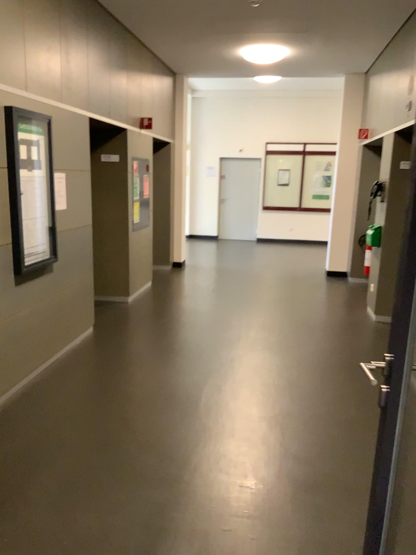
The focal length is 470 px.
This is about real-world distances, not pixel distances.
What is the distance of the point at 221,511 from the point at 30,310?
2.06m

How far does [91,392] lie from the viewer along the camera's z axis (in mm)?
3402

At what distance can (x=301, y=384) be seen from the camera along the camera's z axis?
3.63m

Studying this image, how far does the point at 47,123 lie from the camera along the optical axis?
3500 millimetres

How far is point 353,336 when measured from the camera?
15.2ft

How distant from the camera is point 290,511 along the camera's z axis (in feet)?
7.38

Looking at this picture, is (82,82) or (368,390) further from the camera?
(82,82)

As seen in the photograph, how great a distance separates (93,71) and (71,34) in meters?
0.45

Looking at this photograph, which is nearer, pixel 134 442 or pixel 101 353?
pixel 134 442

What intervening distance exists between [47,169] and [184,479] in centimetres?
240

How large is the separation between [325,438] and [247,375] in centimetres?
97

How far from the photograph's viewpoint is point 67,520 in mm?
2133

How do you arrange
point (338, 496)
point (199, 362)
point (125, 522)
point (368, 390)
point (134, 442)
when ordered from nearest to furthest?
point (125, 522) → point (338, 496) → point (134, 442) → point (368, 390) → point (199, 362)

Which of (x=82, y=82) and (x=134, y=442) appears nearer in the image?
(x=134, y=442)

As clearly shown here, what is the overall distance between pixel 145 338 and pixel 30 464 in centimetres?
205

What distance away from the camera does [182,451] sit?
2.70 metres

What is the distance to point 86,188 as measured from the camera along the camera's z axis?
4.47 meters

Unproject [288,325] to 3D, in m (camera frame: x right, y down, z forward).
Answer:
(0.85, 0.57, 4.90)

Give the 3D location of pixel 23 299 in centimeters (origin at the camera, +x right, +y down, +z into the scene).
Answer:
(-133, 20, 339)

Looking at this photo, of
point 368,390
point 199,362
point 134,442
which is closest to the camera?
point 134,442

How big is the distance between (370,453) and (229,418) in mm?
888

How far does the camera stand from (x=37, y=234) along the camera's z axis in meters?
3.46

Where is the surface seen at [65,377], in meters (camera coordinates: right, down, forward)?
(-1.11, 0.83, 3.64)
